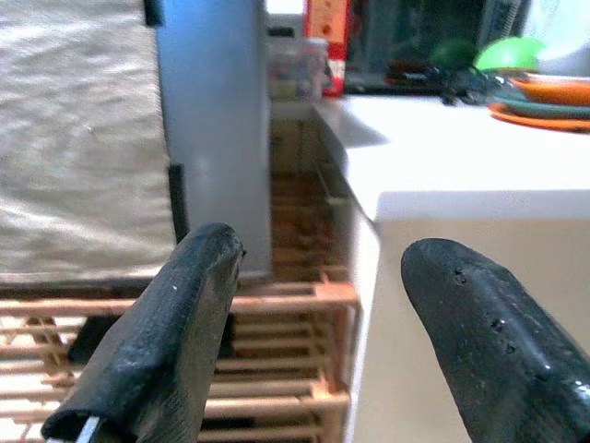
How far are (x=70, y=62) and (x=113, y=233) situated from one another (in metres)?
0.174

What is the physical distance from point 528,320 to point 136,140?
1.226 ft

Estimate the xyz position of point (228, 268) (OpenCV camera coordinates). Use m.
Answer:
(-0.015, 0.012, 0.088)

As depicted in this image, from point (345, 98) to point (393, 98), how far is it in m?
0.121

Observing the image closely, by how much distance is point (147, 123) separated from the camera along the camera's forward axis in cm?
36.1

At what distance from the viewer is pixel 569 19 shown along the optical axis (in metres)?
0.861

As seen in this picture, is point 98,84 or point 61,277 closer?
point 98,84

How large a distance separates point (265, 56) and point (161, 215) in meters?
0.199

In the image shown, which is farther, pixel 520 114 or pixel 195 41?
pixel 520 114

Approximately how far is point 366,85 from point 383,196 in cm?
68.6

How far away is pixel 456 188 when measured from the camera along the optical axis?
14.43 inches

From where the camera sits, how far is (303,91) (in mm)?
848

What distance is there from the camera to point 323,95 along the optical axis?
910 millimetres

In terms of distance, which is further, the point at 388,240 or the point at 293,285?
the point at 293,285

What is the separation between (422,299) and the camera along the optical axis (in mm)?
93

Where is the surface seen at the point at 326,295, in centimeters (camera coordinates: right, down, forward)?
(4.2, 9.9, 47.2)

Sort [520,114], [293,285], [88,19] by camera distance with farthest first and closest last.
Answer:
[520,114] → [293,285] → [88,19]

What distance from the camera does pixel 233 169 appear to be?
1.303 ft

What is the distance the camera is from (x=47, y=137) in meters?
0.361

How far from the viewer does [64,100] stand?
34.7cm

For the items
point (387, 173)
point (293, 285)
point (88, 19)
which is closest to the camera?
point (88, 19)

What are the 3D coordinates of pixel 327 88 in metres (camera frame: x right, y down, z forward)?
(0.083, -0.313, 0.904)

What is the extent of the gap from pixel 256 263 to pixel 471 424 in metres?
0.395
